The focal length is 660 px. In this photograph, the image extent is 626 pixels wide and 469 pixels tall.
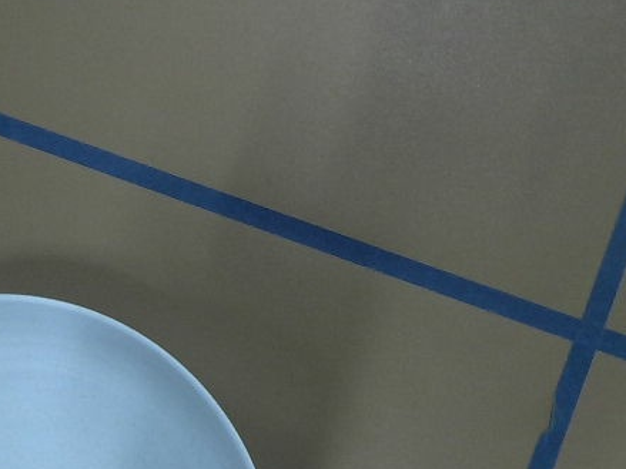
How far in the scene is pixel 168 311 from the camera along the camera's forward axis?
291 mm

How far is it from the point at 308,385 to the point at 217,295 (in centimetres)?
5.6

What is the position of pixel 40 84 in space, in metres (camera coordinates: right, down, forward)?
(-0.124, -0.068, 0.296)

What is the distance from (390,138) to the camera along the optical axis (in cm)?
29.0

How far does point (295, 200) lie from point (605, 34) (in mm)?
151

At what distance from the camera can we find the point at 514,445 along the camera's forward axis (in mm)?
283

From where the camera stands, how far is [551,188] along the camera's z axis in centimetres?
28.6

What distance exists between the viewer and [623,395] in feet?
0.93

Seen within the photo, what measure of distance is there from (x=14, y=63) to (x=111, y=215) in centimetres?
8.4

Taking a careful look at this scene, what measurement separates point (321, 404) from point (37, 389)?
0.12 metres

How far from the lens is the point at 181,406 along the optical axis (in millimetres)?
271

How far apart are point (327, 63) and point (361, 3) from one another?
30 millimetres

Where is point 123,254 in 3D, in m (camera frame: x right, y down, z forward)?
(-0.085, 0.009, 0.292)

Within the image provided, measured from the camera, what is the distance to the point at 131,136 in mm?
294

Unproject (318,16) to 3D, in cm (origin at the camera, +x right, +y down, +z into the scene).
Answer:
(0.2, -9.7, 29.3)

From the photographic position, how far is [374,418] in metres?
0.28

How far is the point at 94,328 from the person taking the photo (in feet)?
0.88

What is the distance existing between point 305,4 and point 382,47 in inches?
1.55
